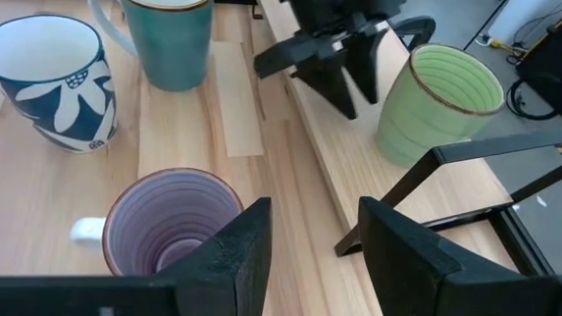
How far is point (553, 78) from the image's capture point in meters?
1.89

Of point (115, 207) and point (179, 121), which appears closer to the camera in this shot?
point (115, 207)

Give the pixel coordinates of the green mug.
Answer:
(438,97)

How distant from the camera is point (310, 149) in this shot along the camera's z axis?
0.39m

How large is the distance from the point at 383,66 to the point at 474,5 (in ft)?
9.66

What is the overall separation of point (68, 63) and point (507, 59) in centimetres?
275.3

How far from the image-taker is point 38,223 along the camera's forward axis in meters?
0.28

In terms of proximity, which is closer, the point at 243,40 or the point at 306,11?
the point at 306,11

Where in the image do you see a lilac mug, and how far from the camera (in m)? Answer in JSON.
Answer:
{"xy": [172, 222], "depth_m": 0.260}

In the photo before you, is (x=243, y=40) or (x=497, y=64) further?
(x=497, y=64)

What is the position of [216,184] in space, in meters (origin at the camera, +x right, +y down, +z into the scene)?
(-0.045, 0.019, 0.224)

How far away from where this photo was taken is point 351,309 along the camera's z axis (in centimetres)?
29.0

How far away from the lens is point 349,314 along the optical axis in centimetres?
28.7

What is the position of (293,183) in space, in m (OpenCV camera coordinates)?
(0.015, 0.028, 0.355)

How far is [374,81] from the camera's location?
13.67 inches

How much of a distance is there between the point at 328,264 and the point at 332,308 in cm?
4.0

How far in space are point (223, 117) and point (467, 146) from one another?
0.28m

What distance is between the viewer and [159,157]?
343mm

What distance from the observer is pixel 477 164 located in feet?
1.17

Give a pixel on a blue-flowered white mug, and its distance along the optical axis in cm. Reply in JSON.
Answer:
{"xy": [51, 84], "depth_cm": 24.4}
